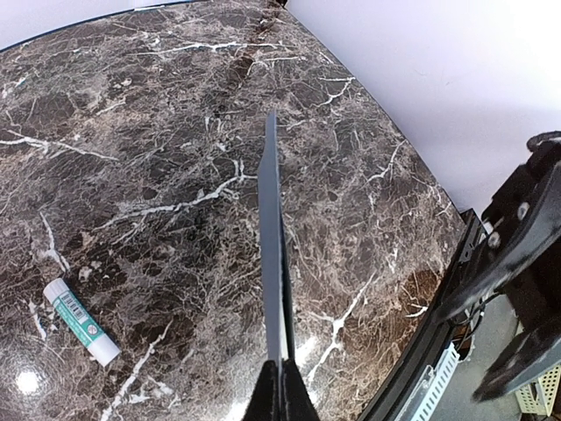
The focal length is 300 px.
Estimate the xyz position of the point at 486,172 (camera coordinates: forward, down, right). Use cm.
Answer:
(54.5, -8.6, 47.1)

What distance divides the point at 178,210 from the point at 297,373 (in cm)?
26.9

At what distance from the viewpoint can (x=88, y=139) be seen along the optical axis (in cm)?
30.1

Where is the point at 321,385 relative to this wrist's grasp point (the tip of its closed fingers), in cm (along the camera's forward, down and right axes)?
(21.4, 14.7, 5.3)

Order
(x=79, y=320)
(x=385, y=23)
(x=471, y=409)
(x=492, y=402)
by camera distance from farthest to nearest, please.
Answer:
(x=385, y=23) > (x=492, y=402) > (x=471, y=409) > (x=79, y=320)

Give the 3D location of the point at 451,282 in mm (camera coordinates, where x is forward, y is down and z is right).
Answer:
(470, 129, 324)

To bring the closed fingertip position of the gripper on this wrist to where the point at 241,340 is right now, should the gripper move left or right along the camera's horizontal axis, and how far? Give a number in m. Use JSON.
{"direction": "left", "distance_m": 0.035}

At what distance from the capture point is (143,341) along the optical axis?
0.827ft

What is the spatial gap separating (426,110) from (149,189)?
0.587 meters

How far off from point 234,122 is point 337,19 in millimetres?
463

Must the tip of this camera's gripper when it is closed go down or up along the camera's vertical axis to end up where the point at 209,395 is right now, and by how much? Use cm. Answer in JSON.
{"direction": "down", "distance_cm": 12.8}

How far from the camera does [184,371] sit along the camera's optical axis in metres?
0.257

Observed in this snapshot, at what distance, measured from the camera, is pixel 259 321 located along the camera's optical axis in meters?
0.310

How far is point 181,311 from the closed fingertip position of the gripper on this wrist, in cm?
21.4

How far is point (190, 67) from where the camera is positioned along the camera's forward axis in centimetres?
41.0

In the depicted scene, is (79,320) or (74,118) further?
(74,118)

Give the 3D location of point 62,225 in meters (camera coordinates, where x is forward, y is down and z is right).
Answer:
(0.256, 0.015, -0.215)

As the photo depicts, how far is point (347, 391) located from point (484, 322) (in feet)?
1.242

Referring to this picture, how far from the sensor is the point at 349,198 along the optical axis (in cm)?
43.9

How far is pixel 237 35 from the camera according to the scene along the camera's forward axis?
0.489 m

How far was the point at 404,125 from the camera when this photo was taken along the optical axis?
64.5cm

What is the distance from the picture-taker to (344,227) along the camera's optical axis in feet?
1.353

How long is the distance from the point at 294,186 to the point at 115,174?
0.229 meters

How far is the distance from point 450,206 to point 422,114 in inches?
8.44

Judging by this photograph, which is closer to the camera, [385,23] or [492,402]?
[492,402]

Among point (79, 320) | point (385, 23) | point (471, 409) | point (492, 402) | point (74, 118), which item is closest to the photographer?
point (79, 320)

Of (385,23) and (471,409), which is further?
(385,23)
